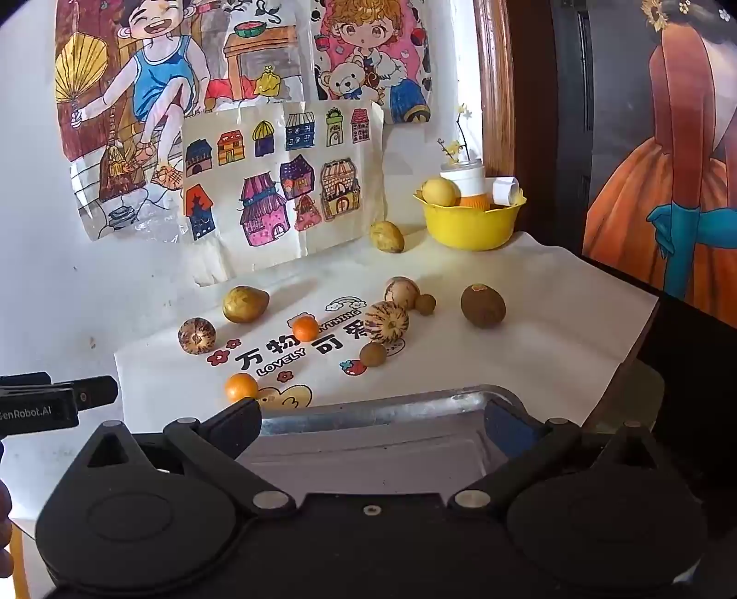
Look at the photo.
(1) Could you estimate how far the point at (155, 138) is from the camera?
Solution: roughly 14.2 inches
(2) Is the point at (439, 79) less than 10 inches from the camera? Write 1 for yes and 0 for no.
Solution: 0
(3) Is the separation between the point at (617, 119) and the camera under 9 inches? Write 1 for yes and 0 for no.
Solution: 0
(4) Is the point at (502, 295) at a shallower depth than the point at (446, 403)? Write 1 for yes and 0 for no.
Solution: 0
(5) Kindly provide the distance between the point at (446, 403) and the point at (303, 157).
Solution: roughly 16.9 inches
